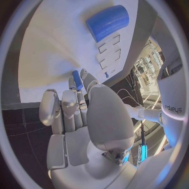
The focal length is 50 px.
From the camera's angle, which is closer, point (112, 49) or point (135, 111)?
point (112, 49)

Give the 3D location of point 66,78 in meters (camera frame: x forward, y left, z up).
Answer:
(0.144, 0.076, 0.038)

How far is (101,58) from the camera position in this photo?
4.79 inches

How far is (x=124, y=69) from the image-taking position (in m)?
0.321

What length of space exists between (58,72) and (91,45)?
0.297 feet

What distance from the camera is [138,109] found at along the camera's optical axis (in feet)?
1.255

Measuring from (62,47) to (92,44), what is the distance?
59mm

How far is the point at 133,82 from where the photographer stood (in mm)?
637

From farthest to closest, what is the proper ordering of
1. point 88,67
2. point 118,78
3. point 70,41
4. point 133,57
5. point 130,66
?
point 118,78 → point 130,66 → point 133,57 → point 88,67 → point 70,41

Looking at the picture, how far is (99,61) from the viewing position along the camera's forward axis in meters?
0.127

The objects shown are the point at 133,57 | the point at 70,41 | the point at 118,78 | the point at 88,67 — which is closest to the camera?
the point at 70,41

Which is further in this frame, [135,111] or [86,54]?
[135,111]

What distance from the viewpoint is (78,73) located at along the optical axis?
0.128 metres

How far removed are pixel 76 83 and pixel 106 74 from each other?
14.5 centimetres

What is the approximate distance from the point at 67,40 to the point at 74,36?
1.3 centimetres

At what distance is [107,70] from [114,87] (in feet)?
1.796

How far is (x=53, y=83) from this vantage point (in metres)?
0.128

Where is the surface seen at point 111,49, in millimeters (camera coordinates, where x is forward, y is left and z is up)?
(107, -45, 86)

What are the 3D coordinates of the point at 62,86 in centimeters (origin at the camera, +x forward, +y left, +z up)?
(16.4, 10.3, 2.2)

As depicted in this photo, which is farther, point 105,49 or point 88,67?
point 88,67

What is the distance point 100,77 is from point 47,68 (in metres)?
0.218

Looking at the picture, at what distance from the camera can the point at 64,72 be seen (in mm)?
119

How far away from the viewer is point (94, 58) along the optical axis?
13.2 centimetres
